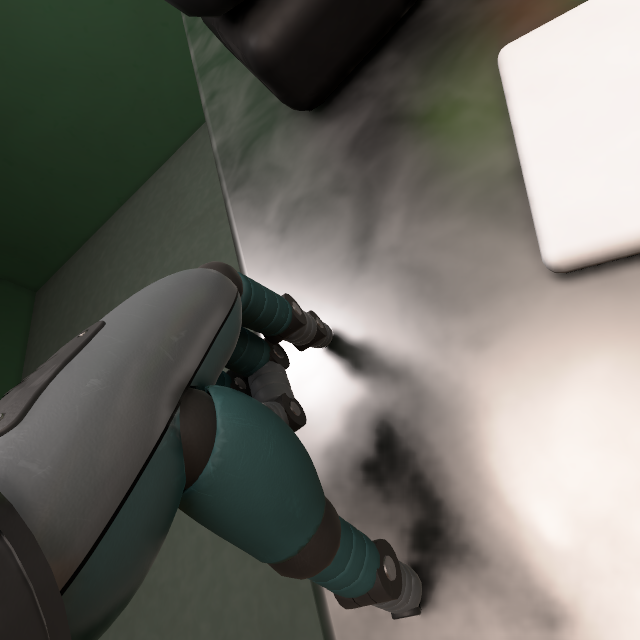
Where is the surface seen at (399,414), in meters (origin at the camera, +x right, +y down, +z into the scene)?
(0.034, 0.040, 0.189)

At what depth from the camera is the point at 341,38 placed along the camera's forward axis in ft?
0.91

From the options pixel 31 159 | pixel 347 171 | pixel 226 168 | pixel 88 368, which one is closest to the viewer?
pixel 88 368

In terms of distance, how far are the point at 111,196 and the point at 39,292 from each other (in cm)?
86.2

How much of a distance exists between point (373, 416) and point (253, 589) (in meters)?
1.11

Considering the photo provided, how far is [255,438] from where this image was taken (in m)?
0.10

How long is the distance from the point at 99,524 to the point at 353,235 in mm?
201

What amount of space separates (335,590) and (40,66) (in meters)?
2.52

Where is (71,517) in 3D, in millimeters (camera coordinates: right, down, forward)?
(-37, 30, 67)

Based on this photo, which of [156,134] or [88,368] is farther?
[156,134]

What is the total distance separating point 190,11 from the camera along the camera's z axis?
0.28 metres

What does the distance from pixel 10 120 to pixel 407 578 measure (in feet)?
8.72

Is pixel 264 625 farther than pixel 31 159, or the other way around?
pixel 31 159

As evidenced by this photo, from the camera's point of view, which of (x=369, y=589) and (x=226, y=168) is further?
(x=226, y=168)

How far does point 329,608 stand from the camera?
17.5cm

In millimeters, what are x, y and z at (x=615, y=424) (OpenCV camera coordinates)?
(95, 33, 143)

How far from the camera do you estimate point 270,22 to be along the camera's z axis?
266 mm

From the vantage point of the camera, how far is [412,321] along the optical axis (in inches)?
7.98

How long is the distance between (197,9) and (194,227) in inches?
70.24

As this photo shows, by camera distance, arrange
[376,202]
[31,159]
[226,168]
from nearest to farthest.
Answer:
1. [376,202]
2. [226,168]
3. [31,159]

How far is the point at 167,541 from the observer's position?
133.7 cm

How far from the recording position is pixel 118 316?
0.357 ft

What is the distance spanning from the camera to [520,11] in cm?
23.7
